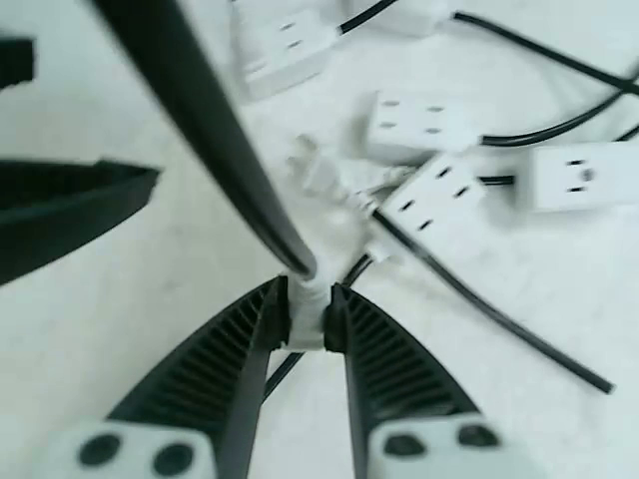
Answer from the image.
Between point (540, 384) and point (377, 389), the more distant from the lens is point (540, 384).
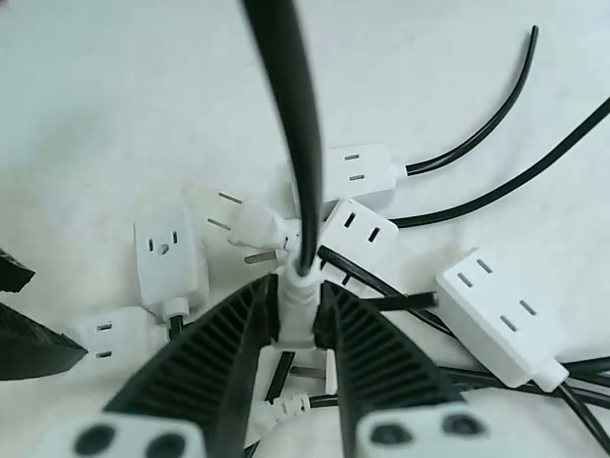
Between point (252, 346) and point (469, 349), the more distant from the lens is point (469, 349).
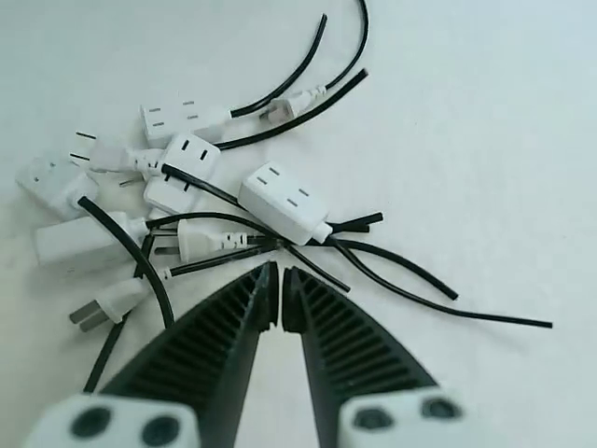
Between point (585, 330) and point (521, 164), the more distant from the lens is point (521, 164).
